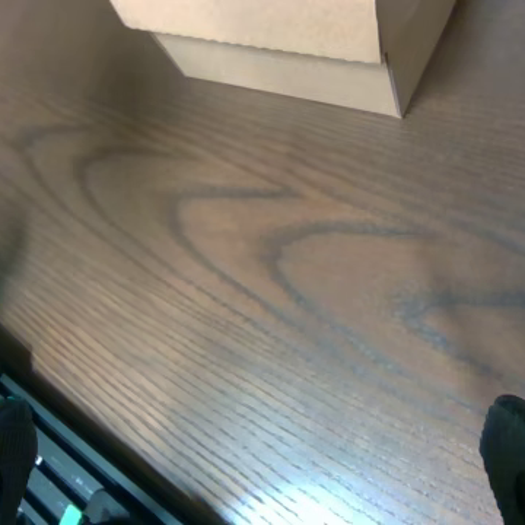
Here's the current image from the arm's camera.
* **required TCP move to reach the box at pixel (336, 51):** 4.3 centimetres right / 6.8 centimetres up / 20.8 centimetres forward.
